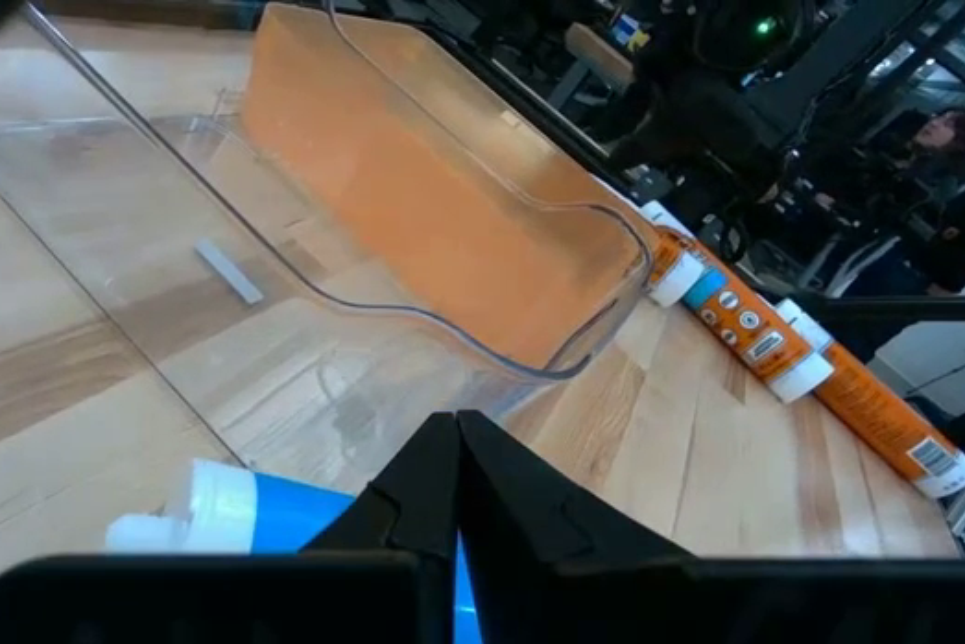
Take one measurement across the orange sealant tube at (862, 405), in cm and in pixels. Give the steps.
True span ≈ 5.2 cm
Opposite edges: (847, 424), (883, 382)
Span in the image = sqrt((883 - 847)^2 + (424 - 382)^2) = 55 px
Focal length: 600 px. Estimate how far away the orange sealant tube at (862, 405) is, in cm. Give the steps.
Distance = focal length * true span / span in the image = 600 * 5.2 / 55 = 56.7 cm
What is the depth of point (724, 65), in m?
0.41
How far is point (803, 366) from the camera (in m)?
0.53
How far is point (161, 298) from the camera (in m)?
0.24
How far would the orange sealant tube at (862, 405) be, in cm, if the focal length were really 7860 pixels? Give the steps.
Distance = focal length * true span / span in the image = 7860 * 5.2 / 55 = 743.1 cm
